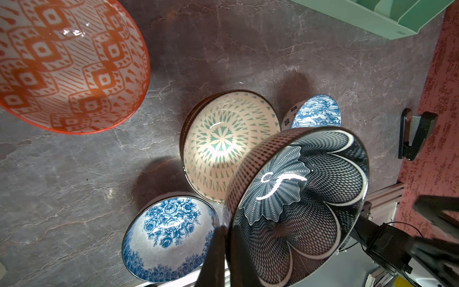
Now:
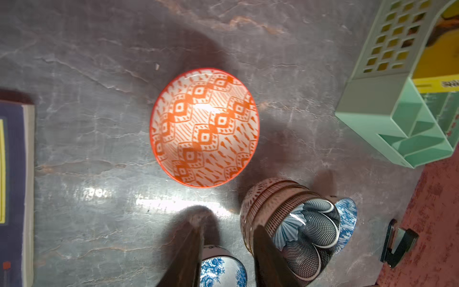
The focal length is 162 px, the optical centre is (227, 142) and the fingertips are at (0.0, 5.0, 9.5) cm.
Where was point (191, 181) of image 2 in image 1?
[82, 128]
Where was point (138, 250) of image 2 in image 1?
[99, 218]
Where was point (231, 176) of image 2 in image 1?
[133, 108]
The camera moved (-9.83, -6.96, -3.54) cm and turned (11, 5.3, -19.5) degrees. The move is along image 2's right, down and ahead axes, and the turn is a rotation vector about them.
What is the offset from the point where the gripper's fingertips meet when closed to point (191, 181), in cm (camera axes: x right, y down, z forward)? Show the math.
In image 1: (82, 128)
Lens distortion: small
With the camera's turn undone = (82, 128) rotated by (-11, -5.3, 19.5) degrees = (67, 105)
Shift in x = 67 - 191 = -124 px
Pixels from centre = 67 - 227 = -160 px
Depth = (focal length * move right - pixels from centre * move ahead) / shift = (162 * (-9.83) - (-160) * (-3.54)) / (-124) = (-1592.46 - 566.4) / (-124) = -2158.86 / (-124) = 17.4 cm
Right of the camera ≈ -3.9 cm
Down from the camera ≈ 3.9 cm
Offset = (right, down, depth) - fingertips = (-3.9, 3.9, 17.4) - (0.0, 5.0, 9.5) = (-3.9, -1.1, 7.9) cm
Would the fingertips close on that exact spot? no
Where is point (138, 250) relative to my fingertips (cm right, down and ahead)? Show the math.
In image 1: (99, 218)
Lens distortion: small
With the camera's turn undone = (99, 218) rotated by (-11, -5.3, 19.5) degrees = (31, 207)
Shift in x = 31 - 138 = -107 px
Pixels from centre = 31 - 227 = -196 px
Depth = (focal length * move right - pixels from centre * move ahead) / shift = (162 * (-9.83) - (-196) * (-3.54)) / (-107) = (-1592.46 - 693.84) / (-107) = -2286.3 / (-107) = 21.4 cm
Right of the camera ≈ -11.9 cm
Down from the camera ≈ 13.5 cm
Offset = (right, down, depth) - fingertips = (-11.9, 13.5, 21.4) - (0.0, 5.0, 9.5) = (-11.9, 8.5, 11.9) cm
Would the fingertips close on that exact spot? no
